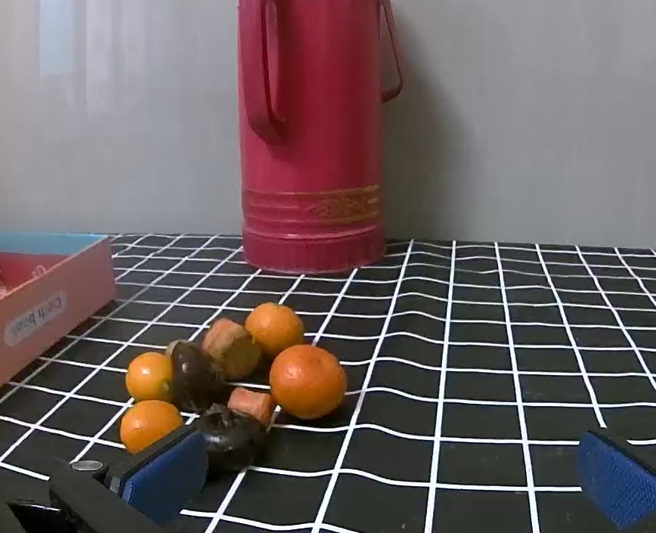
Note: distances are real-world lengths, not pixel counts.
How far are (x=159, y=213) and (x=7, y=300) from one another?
15.77 inches

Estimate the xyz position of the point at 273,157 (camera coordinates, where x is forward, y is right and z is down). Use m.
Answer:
(0.521, -0.052, -0.102)

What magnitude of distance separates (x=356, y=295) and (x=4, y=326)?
0.289m

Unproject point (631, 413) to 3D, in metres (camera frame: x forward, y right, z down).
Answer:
(0.287, 0.177, 0.086)

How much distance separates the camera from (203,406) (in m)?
0.313

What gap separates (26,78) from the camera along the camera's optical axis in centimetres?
72.8

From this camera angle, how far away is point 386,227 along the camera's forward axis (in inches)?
26.37

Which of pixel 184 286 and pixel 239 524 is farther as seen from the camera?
pixel 184 286

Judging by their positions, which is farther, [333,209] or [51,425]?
[333,209]

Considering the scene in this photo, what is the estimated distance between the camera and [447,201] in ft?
2.115

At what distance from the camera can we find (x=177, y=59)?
2.202ft

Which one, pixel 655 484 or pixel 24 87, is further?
pixel 24 87

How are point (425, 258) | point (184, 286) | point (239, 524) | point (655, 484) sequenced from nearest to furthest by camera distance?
1. point (655, 484)
2. point (239, 524)
3. point (184, 286)
4. point (425, 258)

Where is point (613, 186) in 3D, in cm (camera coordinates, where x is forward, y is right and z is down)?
(59.3, 33.0, -9.8)

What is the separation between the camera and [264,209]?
54.4 cm

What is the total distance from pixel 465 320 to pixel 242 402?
205 millimetres

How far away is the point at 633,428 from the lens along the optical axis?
27.3 centimetres

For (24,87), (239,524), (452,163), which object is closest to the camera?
(239,524)

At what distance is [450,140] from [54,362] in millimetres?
473

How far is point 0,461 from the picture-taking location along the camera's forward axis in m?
0.266

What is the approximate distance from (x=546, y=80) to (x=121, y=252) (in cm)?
53.3

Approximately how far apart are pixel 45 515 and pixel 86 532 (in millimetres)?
11

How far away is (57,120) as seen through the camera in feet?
2.407
